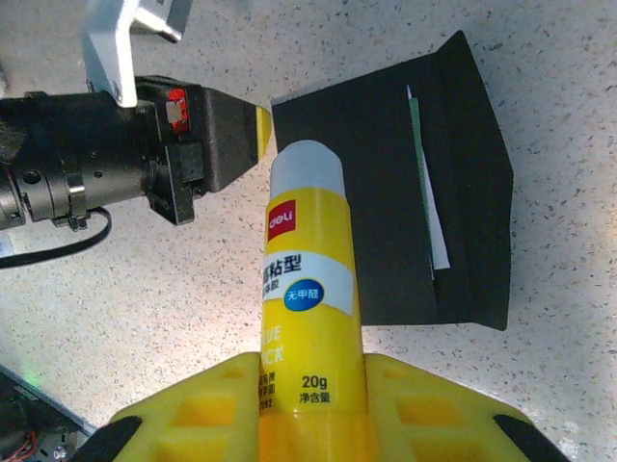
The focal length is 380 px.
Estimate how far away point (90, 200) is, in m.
0.179
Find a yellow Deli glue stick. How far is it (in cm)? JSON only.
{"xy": [313, 418], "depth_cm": 7.2}
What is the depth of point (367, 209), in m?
0.267
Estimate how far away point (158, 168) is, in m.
0.187
